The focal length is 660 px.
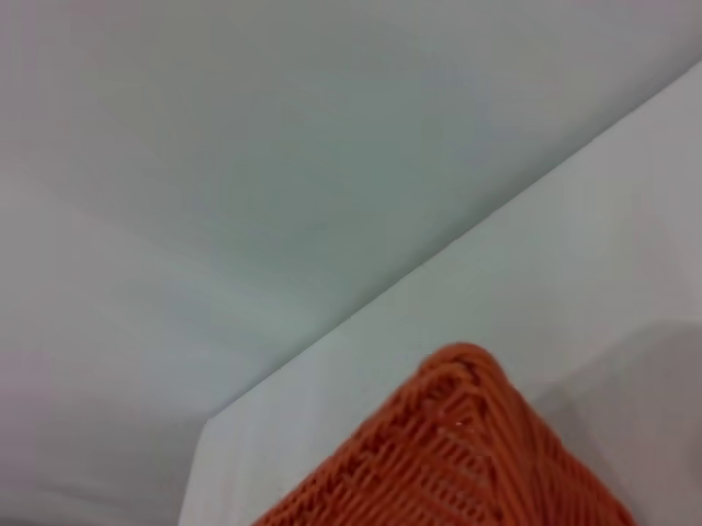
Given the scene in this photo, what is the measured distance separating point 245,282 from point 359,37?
0.247 metres

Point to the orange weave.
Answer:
(462, 461)

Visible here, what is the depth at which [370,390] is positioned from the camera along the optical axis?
19.05 inches

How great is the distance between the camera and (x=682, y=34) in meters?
0.328

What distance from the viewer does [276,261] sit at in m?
0.503

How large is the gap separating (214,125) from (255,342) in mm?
267

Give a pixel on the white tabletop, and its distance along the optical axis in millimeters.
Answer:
(569, 253), 348 millimeters

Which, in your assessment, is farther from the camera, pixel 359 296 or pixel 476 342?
pixel 359 296

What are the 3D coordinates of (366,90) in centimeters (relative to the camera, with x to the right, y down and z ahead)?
(0.5, -9.6, 36.6)

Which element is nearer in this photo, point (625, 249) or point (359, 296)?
point (625, 249)

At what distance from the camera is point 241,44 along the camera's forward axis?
0.345m

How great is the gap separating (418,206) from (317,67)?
0.126 meters

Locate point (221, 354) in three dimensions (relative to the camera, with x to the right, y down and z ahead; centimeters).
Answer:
(-13.1, 8.6, 63.3)

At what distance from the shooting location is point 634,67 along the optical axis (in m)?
0.345

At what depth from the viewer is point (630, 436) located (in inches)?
10.73

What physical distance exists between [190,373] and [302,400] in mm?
147

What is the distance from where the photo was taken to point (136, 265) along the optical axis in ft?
1.692

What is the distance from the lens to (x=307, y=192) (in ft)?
1.431

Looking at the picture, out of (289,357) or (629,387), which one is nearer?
(629,387)
